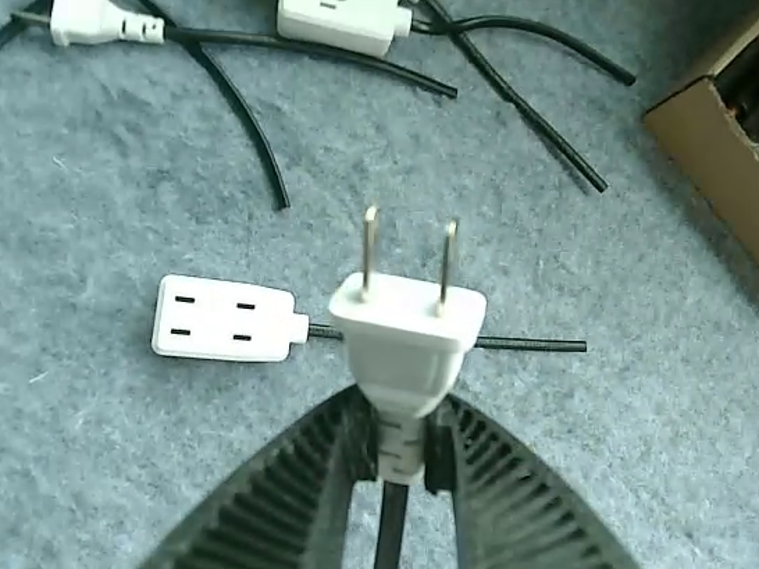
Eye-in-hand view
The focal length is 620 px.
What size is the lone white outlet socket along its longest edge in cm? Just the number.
5.6
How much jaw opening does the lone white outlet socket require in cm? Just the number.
3.0
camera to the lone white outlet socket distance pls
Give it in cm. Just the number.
23.5
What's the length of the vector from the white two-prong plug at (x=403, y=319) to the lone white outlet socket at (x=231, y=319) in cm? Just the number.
15.5
